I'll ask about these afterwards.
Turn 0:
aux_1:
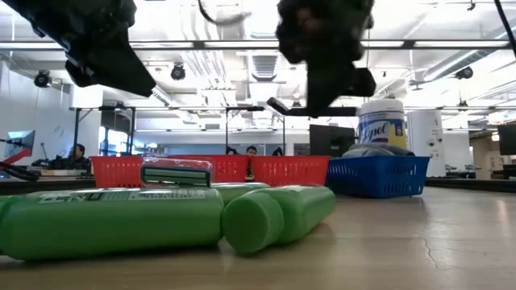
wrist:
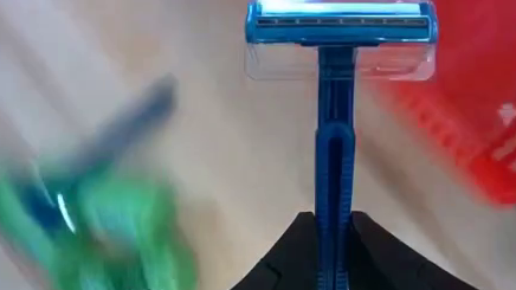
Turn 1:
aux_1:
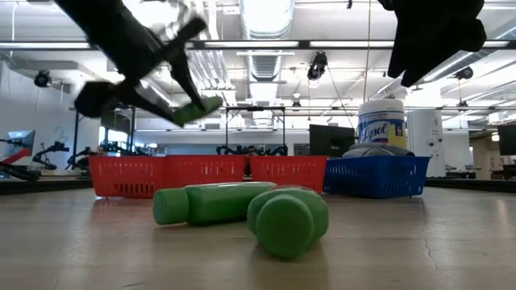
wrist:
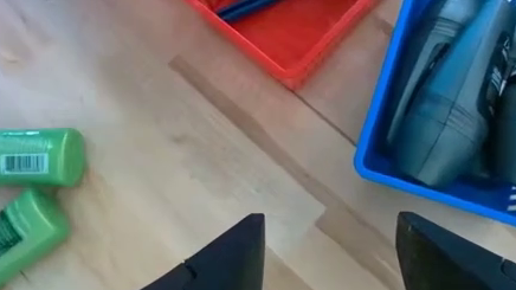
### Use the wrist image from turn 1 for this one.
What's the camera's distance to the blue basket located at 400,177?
approx. 8.1 in

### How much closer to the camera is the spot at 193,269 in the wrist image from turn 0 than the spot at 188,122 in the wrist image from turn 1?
1.7 in

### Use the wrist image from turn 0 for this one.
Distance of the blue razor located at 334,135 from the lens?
approx. 3.4 in

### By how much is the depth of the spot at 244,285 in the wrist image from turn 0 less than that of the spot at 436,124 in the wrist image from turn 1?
4.8 in

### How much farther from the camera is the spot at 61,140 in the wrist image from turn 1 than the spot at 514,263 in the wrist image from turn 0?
3.1 in

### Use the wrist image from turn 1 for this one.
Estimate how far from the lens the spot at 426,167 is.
approx. 7.4 in

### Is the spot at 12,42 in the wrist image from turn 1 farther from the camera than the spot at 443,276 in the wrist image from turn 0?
yes

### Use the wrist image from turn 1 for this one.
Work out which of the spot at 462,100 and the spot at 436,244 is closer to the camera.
the spot at 436,244

